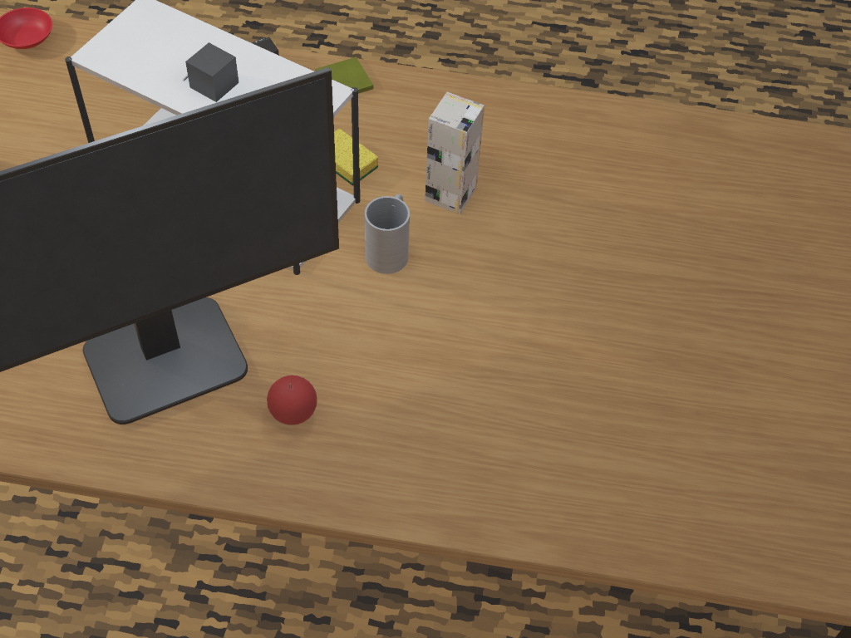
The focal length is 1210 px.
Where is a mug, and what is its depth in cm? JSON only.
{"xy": [386, 243], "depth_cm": 191.4}
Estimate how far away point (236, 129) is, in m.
1.553
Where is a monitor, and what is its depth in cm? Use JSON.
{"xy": [164, 240], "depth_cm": 165.1}
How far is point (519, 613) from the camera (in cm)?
233.7
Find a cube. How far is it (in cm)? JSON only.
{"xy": [212, 71], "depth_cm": 179.4}
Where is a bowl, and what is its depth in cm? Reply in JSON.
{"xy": [24, 27], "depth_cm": 228.6}
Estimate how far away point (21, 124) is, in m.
2.147
